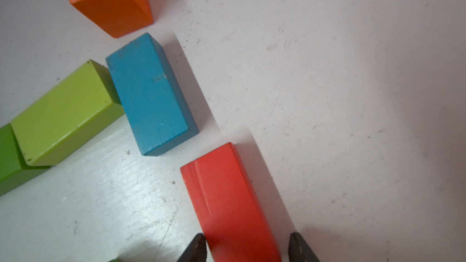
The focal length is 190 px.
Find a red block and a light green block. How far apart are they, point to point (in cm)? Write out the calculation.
Red block: at (235, 226), depth ≈ 9.0 cm
Light green block: at (79, 107), depth ≈ 10.6 cm
Gap across the image ≈ 10.6 cm
Depth gap = 10.6 - 9.0 = 1.6 cm
Straight-line distance = sqrt(gap across the image^2 + depth gap^2) = sqrt(10.6^2 + 1.6^2) = 10.7 cm
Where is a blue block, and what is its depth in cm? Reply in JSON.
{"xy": [153, 103], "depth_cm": 10.1}
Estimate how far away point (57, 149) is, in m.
0.110
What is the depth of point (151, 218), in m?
0.110
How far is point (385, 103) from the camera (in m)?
0.103
